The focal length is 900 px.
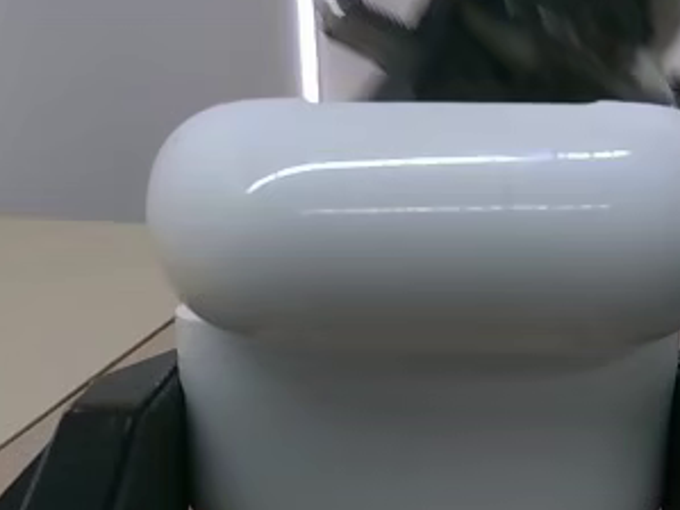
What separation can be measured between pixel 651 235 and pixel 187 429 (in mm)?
50

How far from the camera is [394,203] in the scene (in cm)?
7.2

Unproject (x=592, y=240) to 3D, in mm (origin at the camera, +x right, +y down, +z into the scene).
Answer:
(20, -1, 71)

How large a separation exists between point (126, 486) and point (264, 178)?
0.090ft

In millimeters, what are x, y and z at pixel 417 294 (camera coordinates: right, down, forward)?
(6, 3, 72)

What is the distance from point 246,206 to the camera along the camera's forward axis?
7.1 centimetres

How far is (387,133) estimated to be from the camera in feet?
0.247

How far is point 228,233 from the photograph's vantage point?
71mm

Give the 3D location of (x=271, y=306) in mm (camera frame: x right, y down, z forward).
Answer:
(-6, 4, 73)

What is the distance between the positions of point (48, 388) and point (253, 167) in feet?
1.512

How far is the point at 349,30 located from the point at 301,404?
0.508 ft

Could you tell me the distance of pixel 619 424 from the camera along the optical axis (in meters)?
0.085

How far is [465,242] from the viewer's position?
71mm

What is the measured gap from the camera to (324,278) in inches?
2.82

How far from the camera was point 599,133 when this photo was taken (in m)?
0.074

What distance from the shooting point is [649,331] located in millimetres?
75

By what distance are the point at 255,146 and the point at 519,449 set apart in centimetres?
3.9
